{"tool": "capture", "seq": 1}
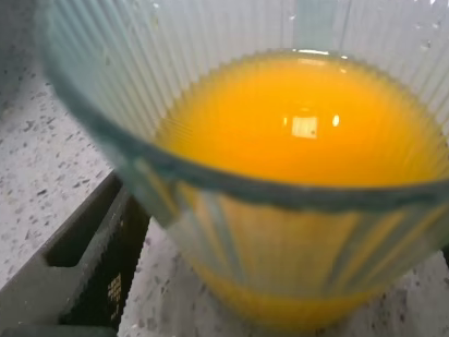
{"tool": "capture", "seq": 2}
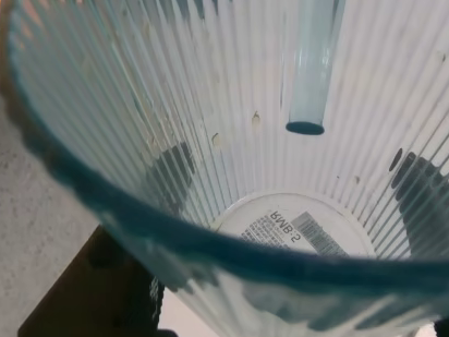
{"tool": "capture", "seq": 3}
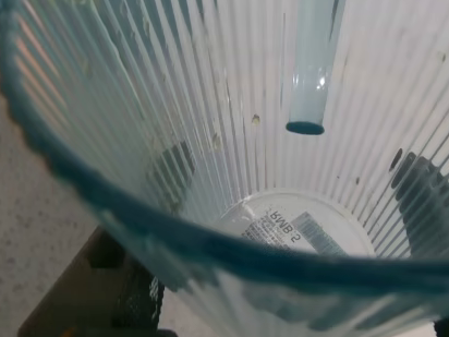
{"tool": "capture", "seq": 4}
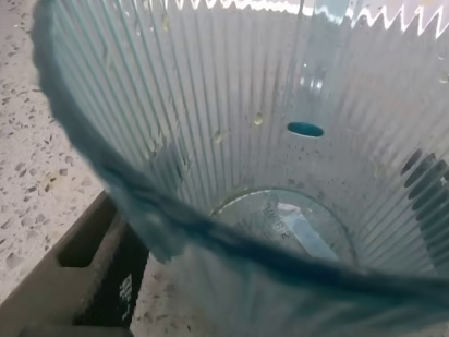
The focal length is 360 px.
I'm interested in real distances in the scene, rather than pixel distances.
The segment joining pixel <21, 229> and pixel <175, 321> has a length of 71 mm.
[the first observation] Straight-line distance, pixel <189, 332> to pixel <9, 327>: 72 mm.
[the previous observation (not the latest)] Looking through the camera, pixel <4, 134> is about 229 mm away.
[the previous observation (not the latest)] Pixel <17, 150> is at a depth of 231 mm.
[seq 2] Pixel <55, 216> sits 283 mm from the camera.
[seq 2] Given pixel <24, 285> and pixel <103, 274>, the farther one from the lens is pixel <24, 285>.
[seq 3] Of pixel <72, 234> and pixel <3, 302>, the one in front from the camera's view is pixel <3, 302>.
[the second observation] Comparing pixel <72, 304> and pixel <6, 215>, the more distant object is pixel <6, 215>.
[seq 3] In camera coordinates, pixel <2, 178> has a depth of 219 mm.
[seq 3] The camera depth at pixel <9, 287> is 202 mm.
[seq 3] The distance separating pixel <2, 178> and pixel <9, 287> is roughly 62 mm.
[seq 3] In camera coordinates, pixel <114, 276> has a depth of 79 mm.
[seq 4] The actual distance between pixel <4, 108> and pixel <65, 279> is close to 138 mm.
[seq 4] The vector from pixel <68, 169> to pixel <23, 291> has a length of 96 mm.
